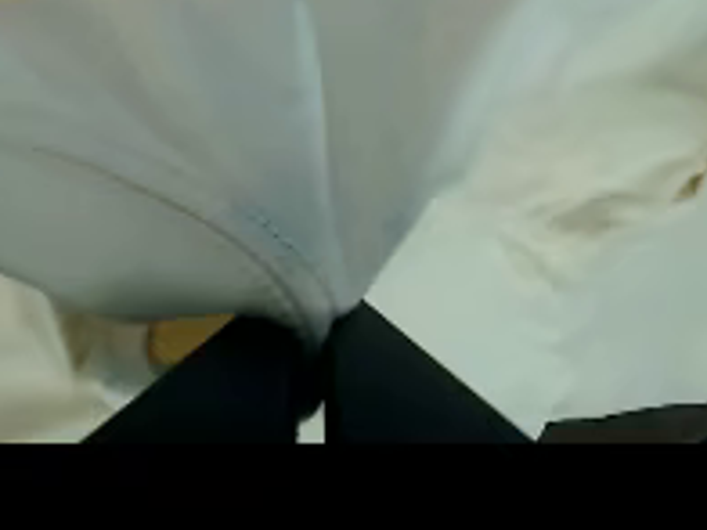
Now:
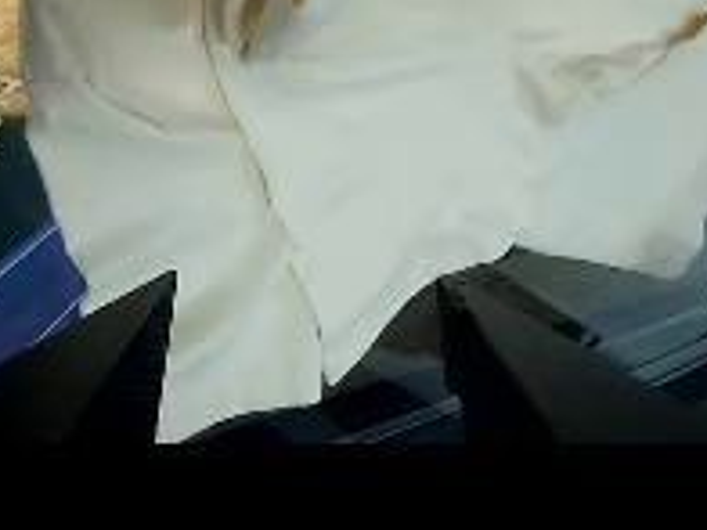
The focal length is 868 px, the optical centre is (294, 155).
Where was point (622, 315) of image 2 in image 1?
out of view
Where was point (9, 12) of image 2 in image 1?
out of view
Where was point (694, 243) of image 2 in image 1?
out of view
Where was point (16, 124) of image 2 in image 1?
out of view
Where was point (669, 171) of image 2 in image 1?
out of view
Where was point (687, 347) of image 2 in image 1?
out of view
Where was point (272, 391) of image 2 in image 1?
out of view
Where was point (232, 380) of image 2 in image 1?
out of view
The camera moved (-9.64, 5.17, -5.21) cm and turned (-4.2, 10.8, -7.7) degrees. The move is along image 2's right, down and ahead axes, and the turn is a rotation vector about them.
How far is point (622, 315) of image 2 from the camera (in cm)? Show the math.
Same point in image 1: out of view, so can't triangulate
Depth by eye ~ 71.4 cm
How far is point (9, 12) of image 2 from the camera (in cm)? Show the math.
Same point in image 1: out of view, so can't triangulate
Depth by eye ~ 25.6 cm
